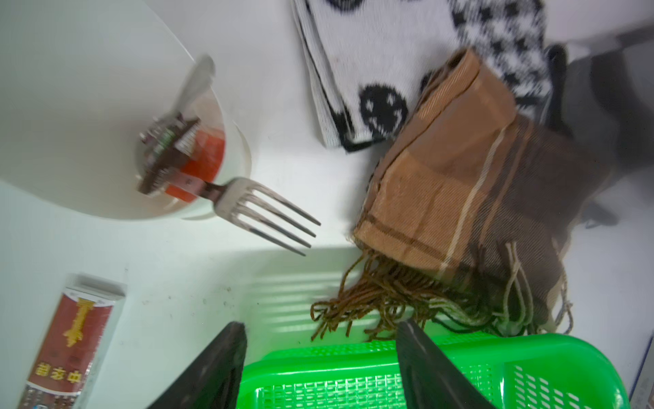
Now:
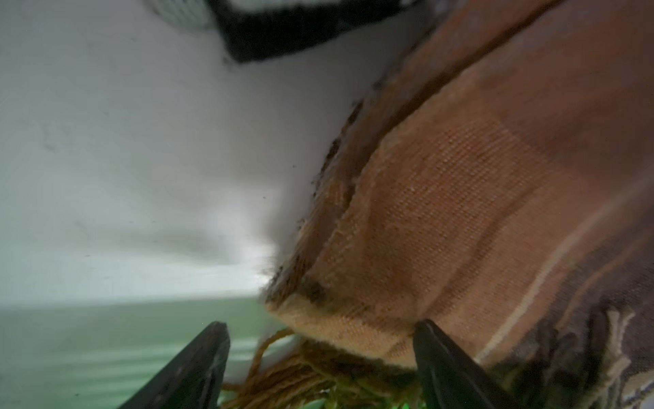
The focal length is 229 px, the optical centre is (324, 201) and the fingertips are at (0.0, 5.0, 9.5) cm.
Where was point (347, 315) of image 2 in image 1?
[384, 231]
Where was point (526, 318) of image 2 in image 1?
[461, 241]
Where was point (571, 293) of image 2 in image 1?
[482, 233]
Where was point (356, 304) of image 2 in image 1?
[387, 227]
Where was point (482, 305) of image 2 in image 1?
[437, 232]
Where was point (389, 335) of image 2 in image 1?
[402, 242]
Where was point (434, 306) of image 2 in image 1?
[417, 230]
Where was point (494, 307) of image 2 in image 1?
[443, 233]
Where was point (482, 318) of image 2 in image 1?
[440, 238]
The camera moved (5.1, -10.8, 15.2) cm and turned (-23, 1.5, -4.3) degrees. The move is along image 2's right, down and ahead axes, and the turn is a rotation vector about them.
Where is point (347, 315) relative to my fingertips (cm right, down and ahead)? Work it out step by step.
Match in image 1: (384, 231)
Lens distortion: small
With the camera's turn undone = (384, 231) rotated by (23, -1.5, 4.3) degrees = (380, 142)
Disparity in y = 142 − 315 = -173 px
Pixels from centre = 142 − 201 = -59 px
Depth = (focal length × move down − pixels from centre × move ahead) / disparity = (229 × (-10.8) − (-59) × 15.2) / (-173) = (-2473.2 − (-896.8)) / (-173) = -1576.4 / (-173) = 9.1 cm
Right of the camera ≈ 0.9 cm
Down from the camera ≈ 4.2 cm
Offset = (right, down, depth) − fingertips = (0.9, 4.2, 9.1) − (0.0, 5.0, 9.5) = (0.9, -0.8, -0.4) cm
Between the fingers? yes
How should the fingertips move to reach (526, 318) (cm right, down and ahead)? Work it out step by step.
Match in image 1: (461, 241)
Lens distortion: small
With the camera's turn undone = (461, 241) rotated by (23, -1.5, 4.3) degrees = (453, 158)
Disparity in y = 158 − 318 = -160 px
Pixels from centre = 158 − 201 = -43 px
Depth = (focal length × move down − pixels from centre × move ahead) / disparity = (229 × (-10.8) − (-43) × 15.2) / (-160) = (-2473.2 − (-653.6)) / (-160) = -1819.6 / (-160) = 11.4 cm
Right of the camera ≈ 10.1 cm
Down from the camera ≈ 5.5 cm
Offset = (right, down, depth) − fingertips = (10.1, 5.5, 11.4) − (0.0, 5.0, 9.5) = (10.1, 0.5, 1.9) cm
Between the fingers? no
